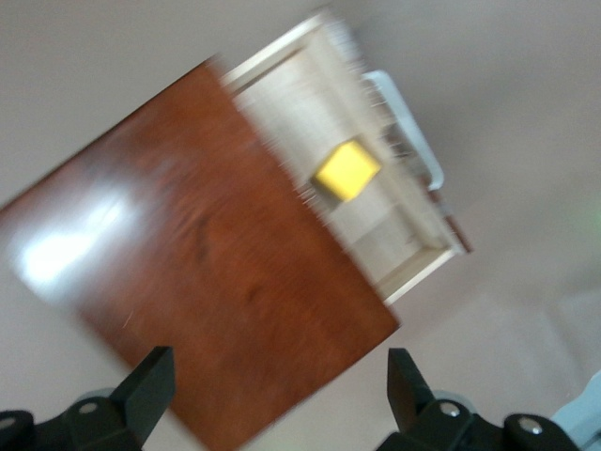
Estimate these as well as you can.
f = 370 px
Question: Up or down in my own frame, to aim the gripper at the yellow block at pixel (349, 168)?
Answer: up

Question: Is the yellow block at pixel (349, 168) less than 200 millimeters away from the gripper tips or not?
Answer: no

